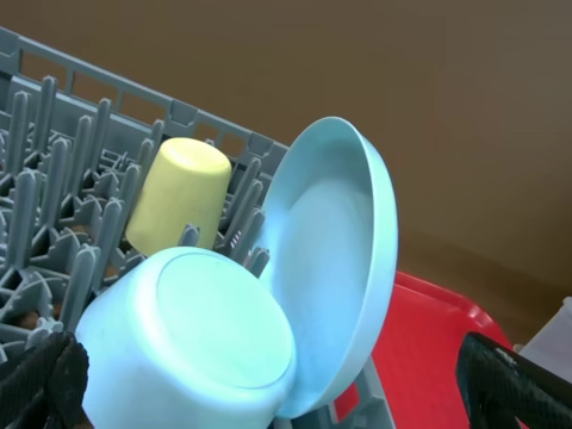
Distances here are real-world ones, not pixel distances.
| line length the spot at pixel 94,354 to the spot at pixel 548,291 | 86.5 cm |
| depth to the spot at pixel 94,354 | 16.3 cm |
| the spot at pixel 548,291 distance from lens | 77.7 cm |
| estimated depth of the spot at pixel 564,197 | 71.4 cm |
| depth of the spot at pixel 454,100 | 60.0 cm |
